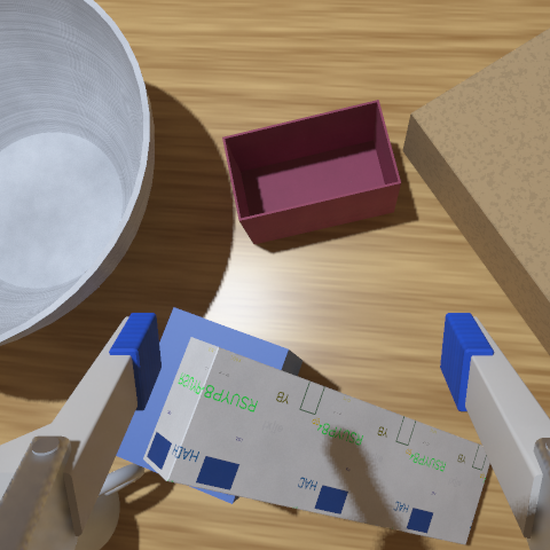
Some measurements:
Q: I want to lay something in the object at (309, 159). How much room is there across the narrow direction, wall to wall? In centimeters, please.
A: 6.0 cm
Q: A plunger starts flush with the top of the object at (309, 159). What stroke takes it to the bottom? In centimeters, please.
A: 6.3 cm
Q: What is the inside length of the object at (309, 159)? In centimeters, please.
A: 10.9 cm
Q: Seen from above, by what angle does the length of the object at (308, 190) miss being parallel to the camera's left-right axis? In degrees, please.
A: 12°
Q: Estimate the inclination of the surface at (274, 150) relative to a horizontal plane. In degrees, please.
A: 90°
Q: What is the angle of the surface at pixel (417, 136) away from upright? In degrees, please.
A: 0°
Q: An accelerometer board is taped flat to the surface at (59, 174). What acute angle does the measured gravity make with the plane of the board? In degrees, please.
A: 90°
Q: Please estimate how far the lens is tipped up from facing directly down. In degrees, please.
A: 14°
